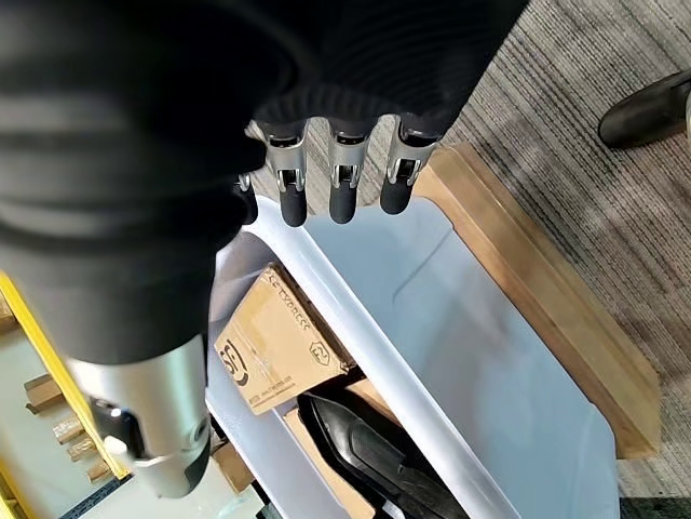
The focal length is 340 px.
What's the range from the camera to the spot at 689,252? Maybe 16.8 in.
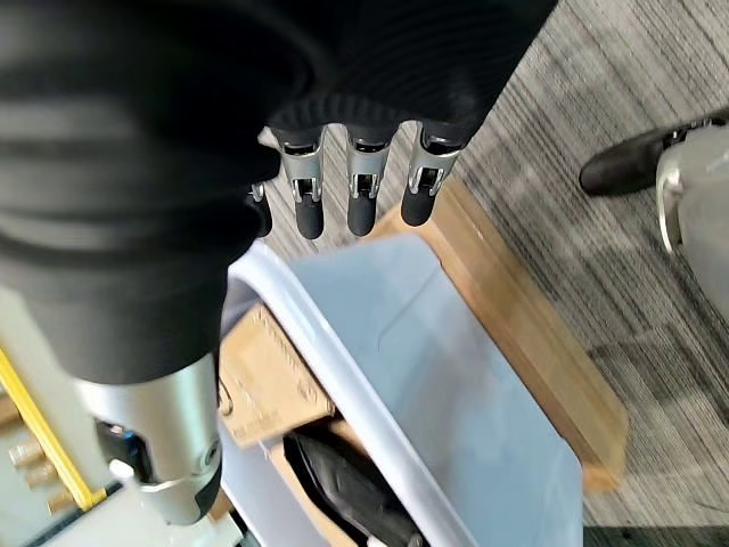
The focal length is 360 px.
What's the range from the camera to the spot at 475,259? Maybe 18.8 in.
